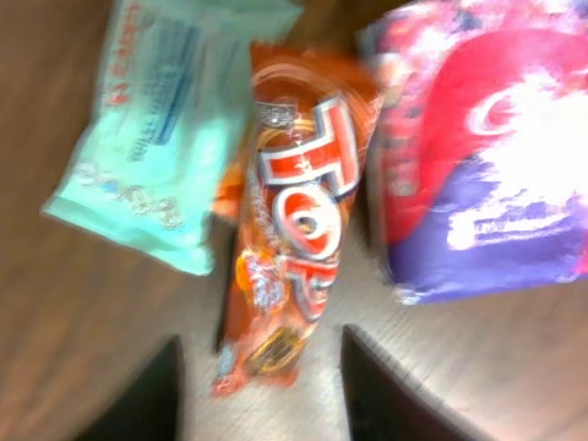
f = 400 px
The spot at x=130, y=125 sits 163 millimetres from the camera.
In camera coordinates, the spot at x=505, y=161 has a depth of 156 millimetres.
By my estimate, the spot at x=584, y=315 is 243 millimetres from the camera.
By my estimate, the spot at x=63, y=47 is 181 millimetres from the camera.
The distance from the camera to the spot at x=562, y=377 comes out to 250 millimetres.
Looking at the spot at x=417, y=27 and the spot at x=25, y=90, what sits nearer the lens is the spot at x=417, y=27.
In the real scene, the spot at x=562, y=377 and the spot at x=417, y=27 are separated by 222 millimetres, point to point.
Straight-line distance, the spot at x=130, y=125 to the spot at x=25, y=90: 70 millimetres.
